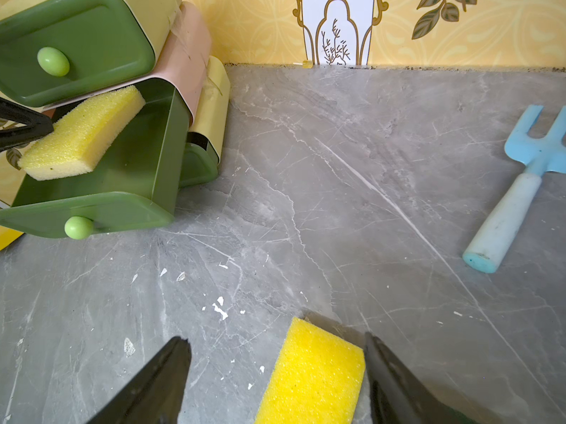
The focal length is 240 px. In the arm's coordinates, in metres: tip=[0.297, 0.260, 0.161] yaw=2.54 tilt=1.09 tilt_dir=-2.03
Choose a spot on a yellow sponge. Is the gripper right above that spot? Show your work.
Yellow sponge: pixel (317, 376)
Going straight down, the gripper lands at: (312, 372)
Error right in the image: about 0.004 m
Error up in the image: about -0.002 m
Image right, in the arm's axes = (cos(yaw), sin(yaw)) = (cos(2.54), sin(2.54)) = (-0.824, 0.566)
Image up, in the arm's axes = (-sin(yaw), cos(yaw)) = (-0.566, -0.824)
Move = error right * image right + error up * image up = 0.004 * (-0.824, 0.566) + (-0.002) * (-0.566, -0.824) = (-0.002, 0.004) m
Goal = tip + move = (0.297, 0.260) + (-0.002, 0.004) = (0.295, 0.264) m
Distance to move = sqrt((-0.002)^2 + 0.004^2) = 0.004 m
Lined up (within 0.02 m)? 0.004 < 0.02, so yes
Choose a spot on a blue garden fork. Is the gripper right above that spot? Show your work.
Blue garden fork: pixel (543, 153)
Going straight down, the gripper lands at: (312, 372)
Error right in the image: about 0.247 m
Error up in the image: about 0.169 m
Image right, in the arm's axes = (cos(yaw), sin(yaw)) = (cos(2.54), sin(2.54)) = (-0.824, 0.566)
Image up, in the arm's axes = (-sin(yaw), cos(yaw)) = (-0.566, -0.824)
Move = error right * image right + error up * image up = 0.247 * (-0.824, 0.566) + 0.169 * (-0.566, -0.824) = (-0.299, 0.001) m
Goal = tip + move = (0.297, 0.260) + (-0.299, 0.001) = (-0.002, 0.261) m
Distance to move = sqrt((-0.299)^2 + 0.001^2) = 0.299 m
Lined up (within 0.02 m)? 0.299 >= 0.02, so no
